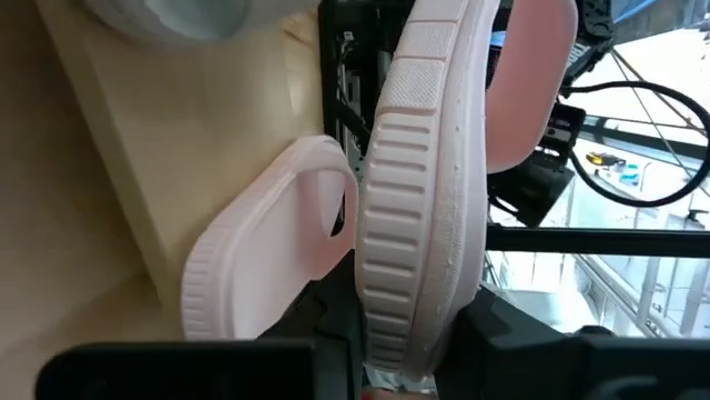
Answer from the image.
Input: What's the depth to the point at (x=54, y=72) in m?
Output: ~0.158 metres
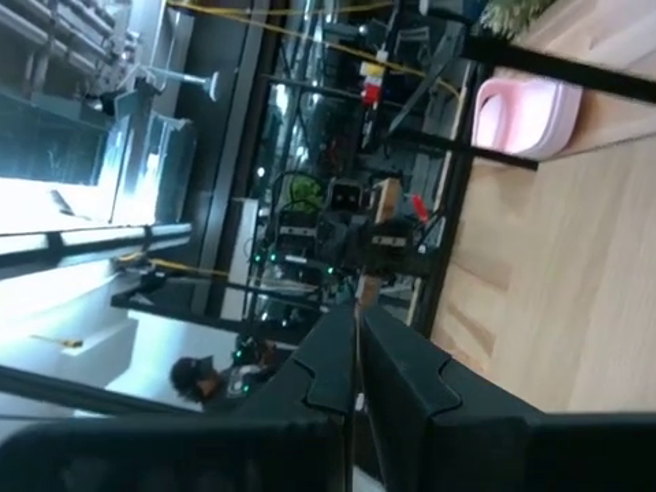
Input: What's the depth to the point at (x=271, y=55) in m?
Output: ~3.414 metres
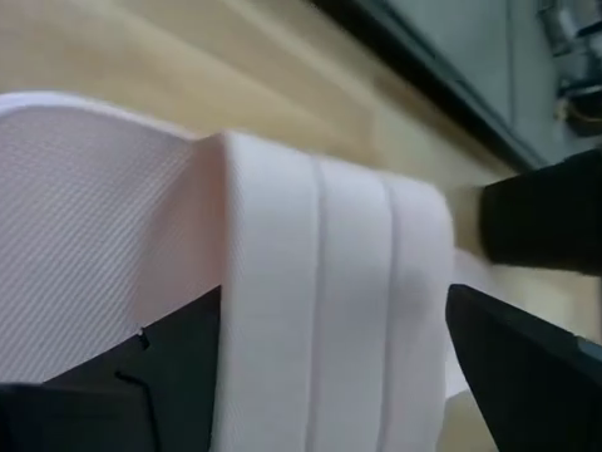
Input: What's the depth to the point at (x=5, y=212) in m?
Output: ~0.103 metres
